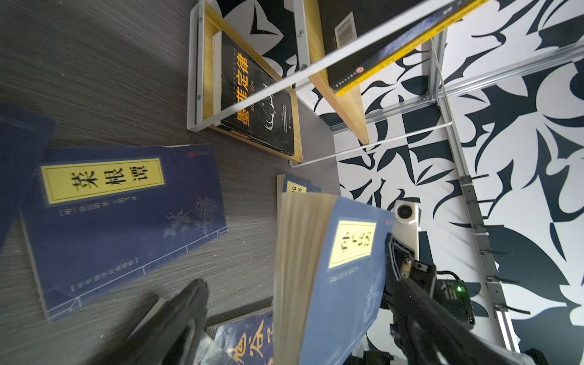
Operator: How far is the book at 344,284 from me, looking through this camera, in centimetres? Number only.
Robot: 14.9
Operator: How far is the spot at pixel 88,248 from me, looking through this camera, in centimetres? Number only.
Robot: 18.4
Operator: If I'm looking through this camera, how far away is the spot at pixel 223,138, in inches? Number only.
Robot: 14.1
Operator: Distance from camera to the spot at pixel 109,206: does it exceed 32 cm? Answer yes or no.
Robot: no
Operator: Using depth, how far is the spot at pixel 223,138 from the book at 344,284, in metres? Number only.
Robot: 0.300
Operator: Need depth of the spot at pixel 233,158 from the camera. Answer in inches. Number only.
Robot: 14.6
